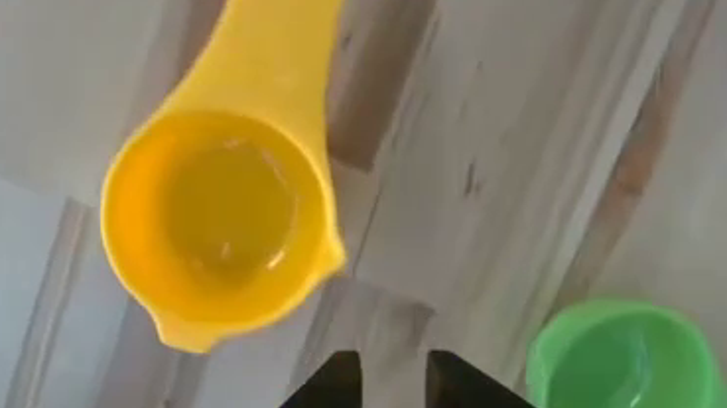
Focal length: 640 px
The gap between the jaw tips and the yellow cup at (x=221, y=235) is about 14 cm.
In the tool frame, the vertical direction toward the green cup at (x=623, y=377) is down.
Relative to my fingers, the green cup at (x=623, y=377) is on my right.
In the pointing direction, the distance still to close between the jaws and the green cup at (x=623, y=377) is 13 cm.
